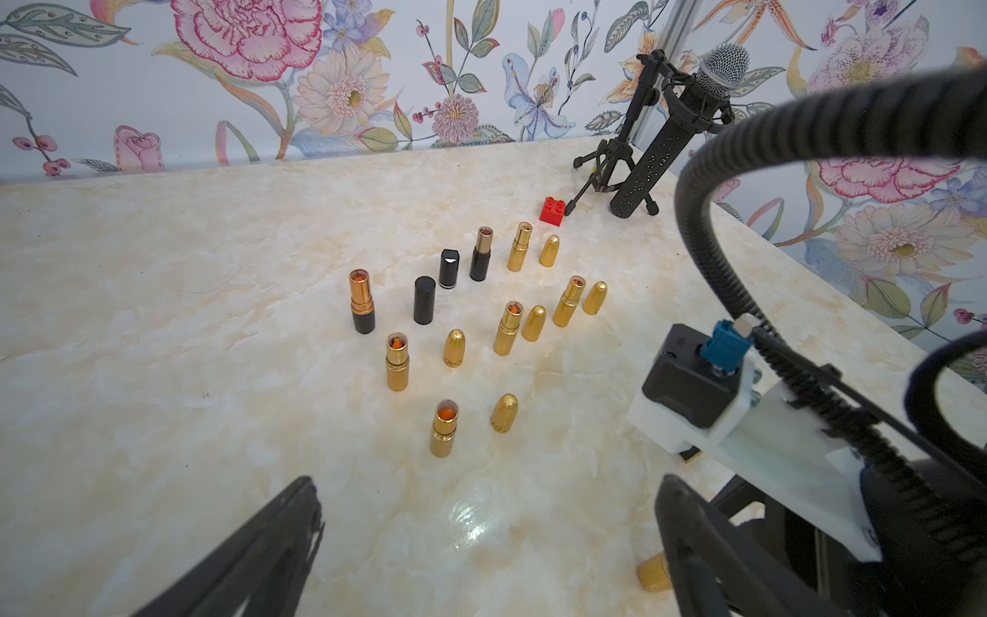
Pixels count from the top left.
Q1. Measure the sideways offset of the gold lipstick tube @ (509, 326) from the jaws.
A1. Best guess: 1.9 centimetres to the right.

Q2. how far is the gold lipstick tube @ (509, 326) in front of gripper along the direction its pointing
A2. Roughly 21.5 centimetres.

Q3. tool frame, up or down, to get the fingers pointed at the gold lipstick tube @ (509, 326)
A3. You'd move down.

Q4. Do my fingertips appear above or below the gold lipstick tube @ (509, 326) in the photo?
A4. In the photo, the fingertips are below the gold lipstick tube @ (509, 326).

